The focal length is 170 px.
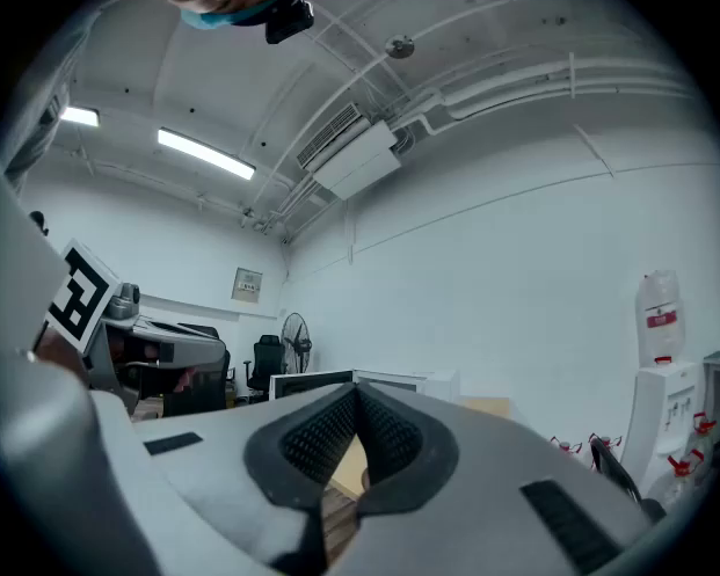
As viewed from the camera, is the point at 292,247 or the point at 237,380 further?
the point at 292,247

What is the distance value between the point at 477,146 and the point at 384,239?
1.293 m

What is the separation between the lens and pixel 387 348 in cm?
140.1

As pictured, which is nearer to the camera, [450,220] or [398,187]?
[450,220]

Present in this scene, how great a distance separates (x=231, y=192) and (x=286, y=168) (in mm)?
985

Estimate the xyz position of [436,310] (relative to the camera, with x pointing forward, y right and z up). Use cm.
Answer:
(121.0, 55.8, -15.9)

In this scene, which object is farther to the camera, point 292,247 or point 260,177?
point 292,247

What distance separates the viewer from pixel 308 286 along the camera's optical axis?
2440mm

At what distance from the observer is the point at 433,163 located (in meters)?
1.500

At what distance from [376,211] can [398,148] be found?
69.2cm

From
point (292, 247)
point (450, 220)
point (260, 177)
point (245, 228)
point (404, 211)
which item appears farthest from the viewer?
point (292, 247)

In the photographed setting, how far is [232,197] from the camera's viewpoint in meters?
2.145

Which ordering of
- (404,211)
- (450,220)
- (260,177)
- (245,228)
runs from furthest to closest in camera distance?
(245,228) > (260,177) > (404,211) > (450,220)

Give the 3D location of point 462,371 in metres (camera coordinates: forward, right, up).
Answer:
(0.981, 0.668, -0.542)

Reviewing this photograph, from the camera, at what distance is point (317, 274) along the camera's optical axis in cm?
235.6

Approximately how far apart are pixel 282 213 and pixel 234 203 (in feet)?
2.580

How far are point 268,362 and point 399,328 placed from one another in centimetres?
213.4

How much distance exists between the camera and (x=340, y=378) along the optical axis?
658mm

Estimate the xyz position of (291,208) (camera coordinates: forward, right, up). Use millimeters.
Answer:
(2396, -1015, 1196)

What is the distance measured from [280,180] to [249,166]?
0.618m

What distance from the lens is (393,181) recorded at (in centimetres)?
181.1

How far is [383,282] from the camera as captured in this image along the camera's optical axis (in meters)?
1.593

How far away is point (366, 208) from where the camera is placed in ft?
6.580
